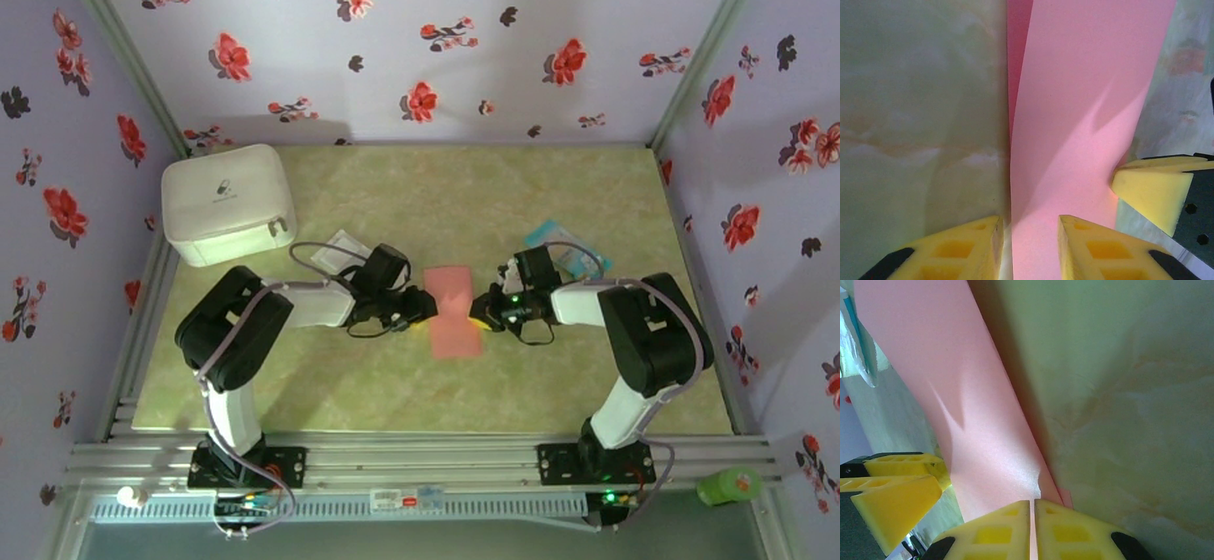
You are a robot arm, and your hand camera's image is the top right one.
- How much more must the gripper move forward for its fingers to be level with the paper at 1085,117? Tell me briefly.
- 3.8 cm ahead.
- is the paper at 1085,117 on the gripper's right side
- Yes
- Report the paper at 1085,117's offset above or below the gripper's aim line in the tool frame. Tell me briefly.
- A correction of 2.7 cm up.
